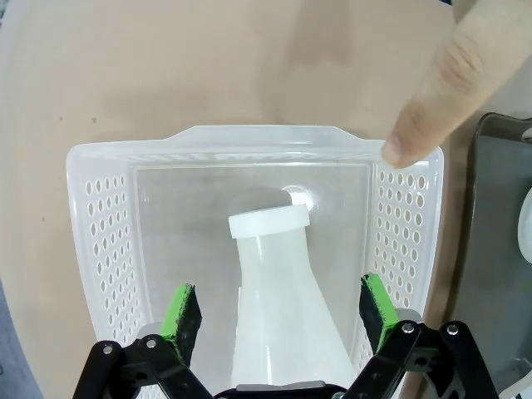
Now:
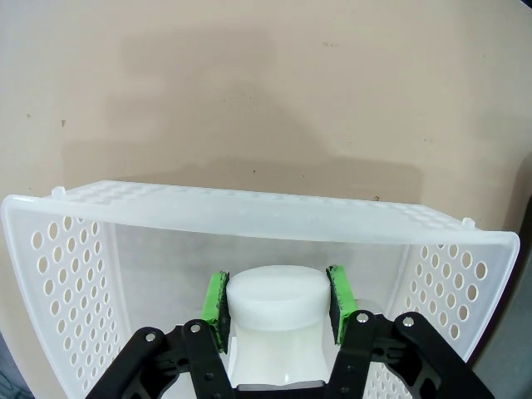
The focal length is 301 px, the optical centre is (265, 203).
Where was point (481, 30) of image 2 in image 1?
[400, 25]
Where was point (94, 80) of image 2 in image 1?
[119, 87]
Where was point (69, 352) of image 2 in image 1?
[104, 294]
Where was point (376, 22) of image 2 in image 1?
[318, 32]
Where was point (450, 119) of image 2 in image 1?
[382, 92]
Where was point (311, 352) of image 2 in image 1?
[303, 262]
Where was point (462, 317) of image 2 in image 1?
[418, 224]
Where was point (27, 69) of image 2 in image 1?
[59, 81]
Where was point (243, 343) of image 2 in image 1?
[250, 260]
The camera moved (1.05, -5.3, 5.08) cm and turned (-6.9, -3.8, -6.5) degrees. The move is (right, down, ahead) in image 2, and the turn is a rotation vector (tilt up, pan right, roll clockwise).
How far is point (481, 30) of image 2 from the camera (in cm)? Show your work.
In image 1: (400, 25)
Lens distortion: too large to triangulate
Depth ≈ 13.2 cm
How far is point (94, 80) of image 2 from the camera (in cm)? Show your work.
In image 1: (119, 87)
Lens distortion: too large to triangulate
Depth ≈ 13.9 cm
